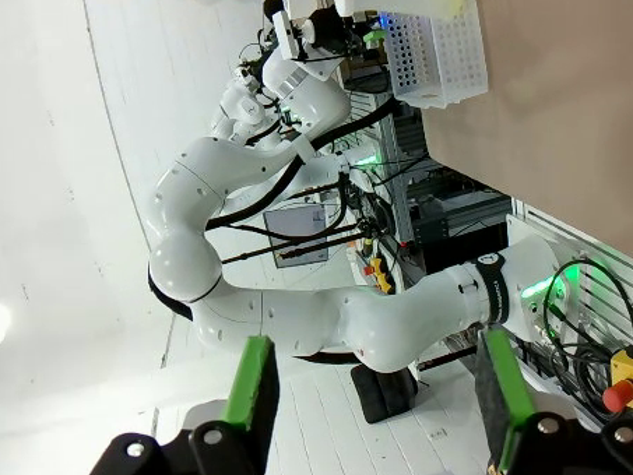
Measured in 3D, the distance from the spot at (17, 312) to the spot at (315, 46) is 4.7 m.
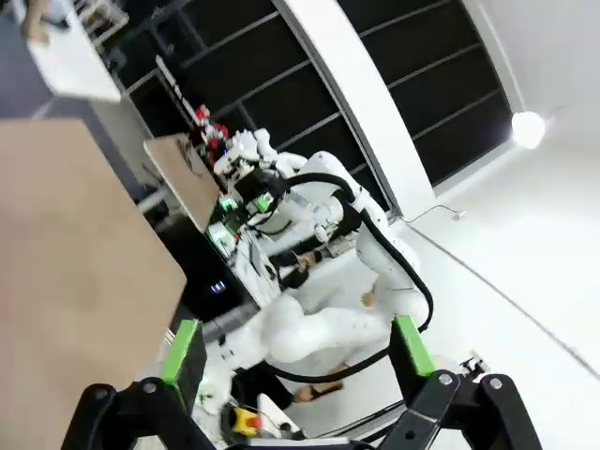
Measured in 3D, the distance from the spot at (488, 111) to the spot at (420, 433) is 6.1 m.
